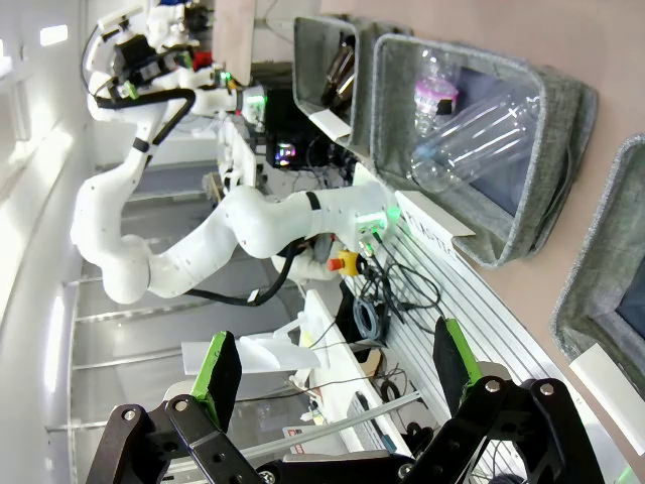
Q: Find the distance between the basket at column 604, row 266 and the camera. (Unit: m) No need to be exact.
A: 0.3 metres
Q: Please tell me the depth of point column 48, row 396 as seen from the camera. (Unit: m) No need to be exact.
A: 2.2 metres
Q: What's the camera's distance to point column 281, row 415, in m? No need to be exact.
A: 2.6 metres
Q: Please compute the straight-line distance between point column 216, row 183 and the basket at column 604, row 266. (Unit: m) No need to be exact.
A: 4.7 metres
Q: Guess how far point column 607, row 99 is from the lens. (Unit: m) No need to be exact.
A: 0.3 metres
